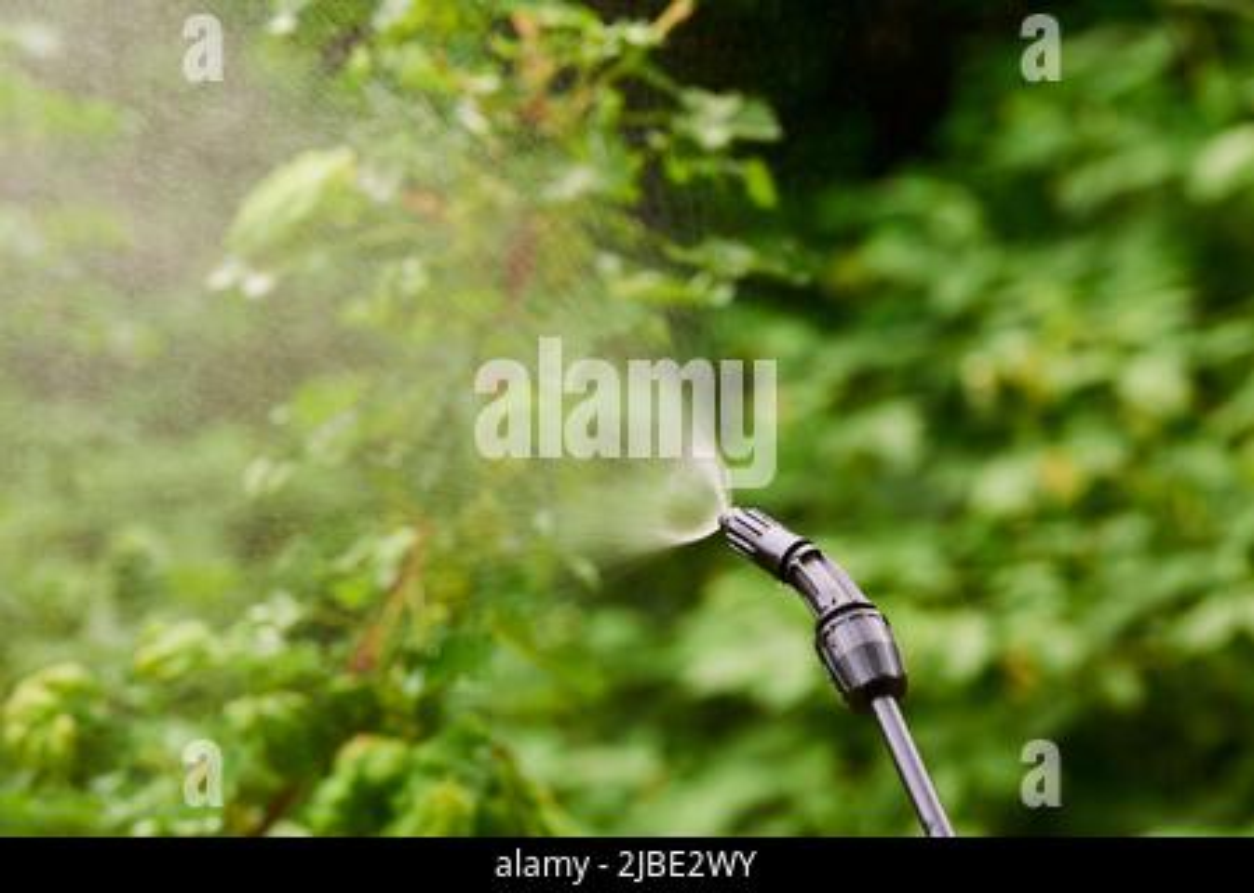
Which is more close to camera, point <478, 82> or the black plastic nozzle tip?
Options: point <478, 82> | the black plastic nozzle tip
the black plastic nozzle tip
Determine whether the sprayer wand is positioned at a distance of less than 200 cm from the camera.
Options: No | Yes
Yes
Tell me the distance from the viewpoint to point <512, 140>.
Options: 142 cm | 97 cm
142 cm
